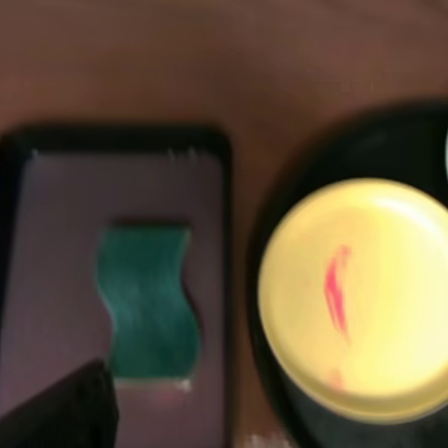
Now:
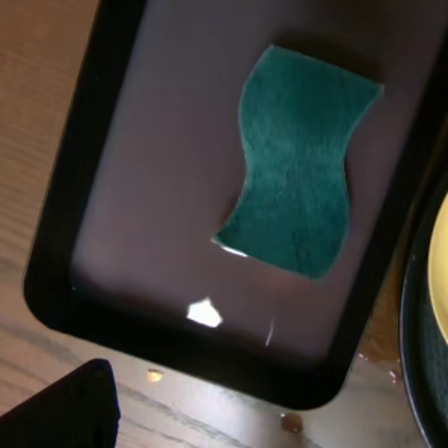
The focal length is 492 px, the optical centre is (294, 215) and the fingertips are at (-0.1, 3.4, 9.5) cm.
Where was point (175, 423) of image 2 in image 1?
out of view
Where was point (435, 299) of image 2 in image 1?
[286, 364]
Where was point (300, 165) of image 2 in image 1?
[147, 300]
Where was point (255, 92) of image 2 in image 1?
[103, 263]
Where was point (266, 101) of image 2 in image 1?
[111, 266]
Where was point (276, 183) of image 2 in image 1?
[135, 319]
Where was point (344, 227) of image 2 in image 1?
[195, 331]
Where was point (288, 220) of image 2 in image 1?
[152, 342]
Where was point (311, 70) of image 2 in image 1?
[136, 237]
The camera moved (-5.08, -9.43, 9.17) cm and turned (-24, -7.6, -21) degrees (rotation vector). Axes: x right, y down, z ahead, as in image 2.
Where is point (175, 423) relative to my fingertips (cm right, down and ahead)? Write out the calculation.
Same point in image 1: out of view, so can't triangulate
Depth ≈ 32.3 cm
Right of the camera ≈ -7.9 cm
Down from the camera ≈ 13.8 cm
From the fingertips = (right, down, depth) − fingertips = (-7.9, 13.8, 32.3) − (-0.1, 3.4, 9.5) = (-7.8, 10.4, 22.8) cm
Would closing now pinch that exact spot? no
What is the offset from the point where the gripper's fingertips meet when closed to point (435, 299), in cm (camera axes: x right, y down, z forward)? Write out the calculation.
Same point in image 1: (286, 364)
Lens distortion: small
Corrected for the turn = (286, 364) rotated by (24, 7.6, 21) degrees = (336, 157)
Shift in y = 157 − 299 = -142 px
Pixels from centre = 157 − 215 = -58 px
Depth = (focal length × move down − pixels from centre × move ahead) / shift = (492 × (-9.43) − (-58) × 9.17) / (-142) = (-4639.56 − (-531.86)) / (-142) = -4107.7 / (-142) = 28.9 cm
Right of the camera = (x − centre x) × depth / focal length = (435 − 294) × 28.9 / 492 = 8.3 cm
Down from the camera = (y − centre y) × depth / focal length = (299 − 215) × 28.9 / 492 = 4.9 cm
From the fingertips = (right, down, depth) − fingertips = (8.3, 4.9, 28.9) − (-0.1, 3.4, 9.5) = (8.4, 1.5, 19.4) cm
Would closing now pinch that exact spot? no
